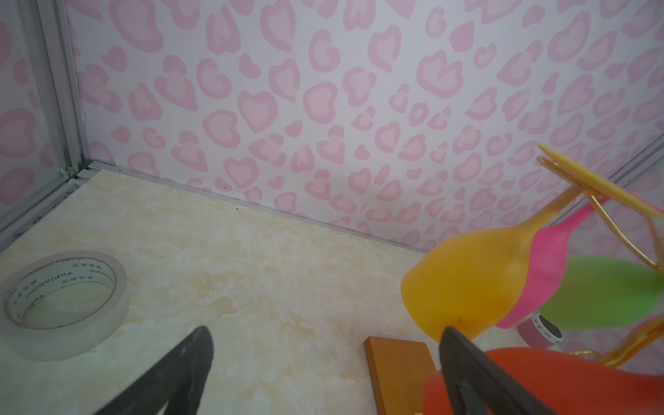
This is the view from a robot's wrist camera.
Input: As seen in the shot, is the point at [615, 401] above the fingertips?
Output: no
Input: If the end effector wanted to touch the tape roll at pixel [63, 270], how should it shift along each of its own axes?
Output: 30.0 cm to the left; 9.4 cm down; 15.3 cm forward
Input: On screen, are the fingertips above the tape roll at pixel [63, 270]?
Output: no
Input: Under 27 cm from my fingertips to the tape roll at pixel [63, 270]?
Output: no
